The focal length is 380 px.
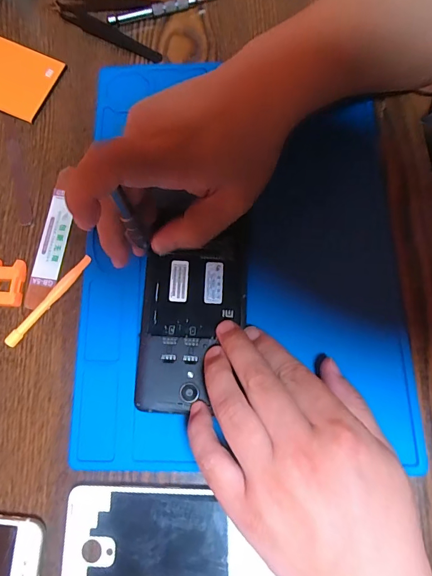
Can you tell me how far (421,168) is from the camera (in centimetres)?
31.6

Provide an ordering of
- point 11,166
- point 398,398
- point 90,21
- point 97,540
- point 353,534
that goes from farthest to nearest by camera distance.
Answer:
point 90,21, point 11,166, point 398,398, point 97,540, point 353,534

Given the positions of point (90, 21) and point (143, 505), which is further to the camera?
point (90, 21)

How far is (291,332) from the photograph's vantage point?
11.02 inches

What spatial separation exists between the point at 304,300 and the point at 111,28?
29.3 centimetres

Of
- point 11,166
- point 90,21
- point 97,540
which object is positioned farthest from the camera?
point 90,21

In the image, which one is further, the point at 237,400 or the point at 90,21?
the point at 90,21

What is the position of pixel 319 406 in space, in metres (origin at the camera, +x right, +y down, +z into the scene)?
(0.055, 0.064, 0.220)

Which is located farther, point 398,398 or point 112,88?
point 112,88

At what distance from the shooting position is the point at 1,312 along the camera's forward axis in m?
0.274

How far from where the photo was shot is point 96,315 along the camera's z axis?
0.898 ft

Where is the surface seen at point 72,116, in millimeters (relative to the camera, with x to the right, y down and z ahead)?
(-125, -149, 314)

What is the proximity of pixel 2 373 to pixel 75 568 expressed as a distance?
13.2 centimetres

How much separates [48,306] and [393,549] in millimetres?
250

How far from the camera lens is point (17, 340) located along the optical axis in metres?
0.265

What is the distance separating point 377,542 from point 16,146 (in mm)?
361

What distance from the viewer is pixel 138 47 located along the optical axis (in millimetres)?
325

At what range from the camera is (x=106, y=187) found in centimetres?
16.9

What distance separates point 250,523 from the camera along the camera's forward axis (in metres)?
0.210

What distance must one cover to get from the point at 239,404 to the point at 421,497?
139 millimetres

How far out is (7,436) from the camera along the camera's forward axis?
255mm

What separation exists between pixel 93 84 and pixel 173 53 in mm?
78

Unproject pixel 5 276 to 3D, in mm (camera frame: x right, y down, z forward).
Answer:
(-155, -9, 269)
